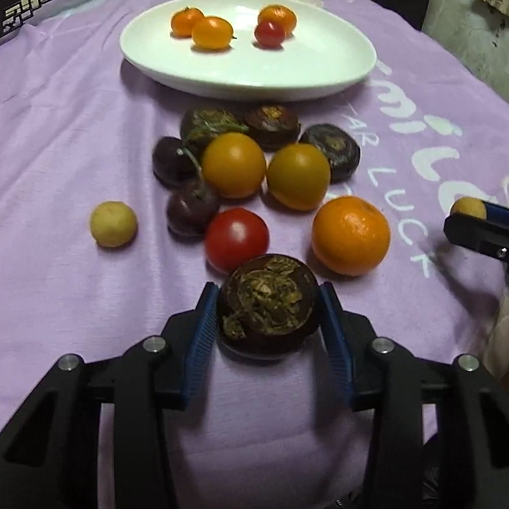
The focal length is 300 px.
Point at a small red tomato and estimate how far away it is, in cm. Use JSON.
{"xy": [236, 235], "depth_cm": 12.9}
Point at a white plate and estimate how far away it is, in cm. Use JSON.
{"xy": [327, 55], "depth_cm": 28.3}
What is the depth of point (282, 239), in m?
0.16
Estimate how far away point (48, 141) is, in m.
0.17
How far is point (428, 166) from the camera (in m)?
0.21
